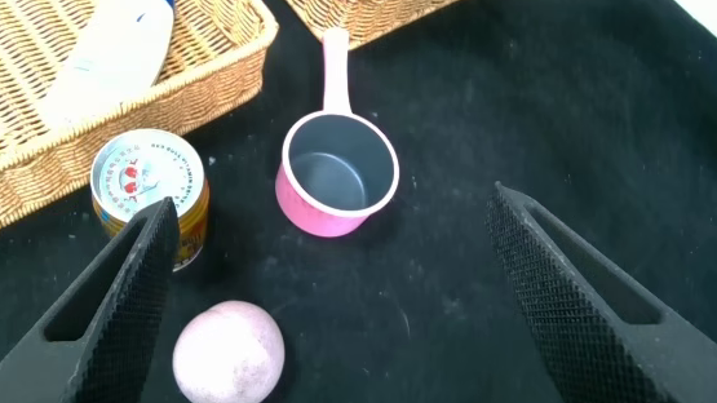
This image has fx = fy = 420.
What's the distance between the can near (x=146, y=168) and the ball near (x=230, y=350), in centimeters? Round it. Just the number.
11
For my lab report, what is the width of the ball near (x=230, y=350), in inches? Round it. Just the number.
3
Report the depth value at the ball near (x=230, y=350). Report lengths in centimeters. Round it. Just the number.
24
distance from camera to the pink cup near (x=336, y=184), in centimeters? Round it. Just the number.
35
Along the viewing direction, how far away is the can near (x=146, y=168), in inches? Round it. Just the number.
9
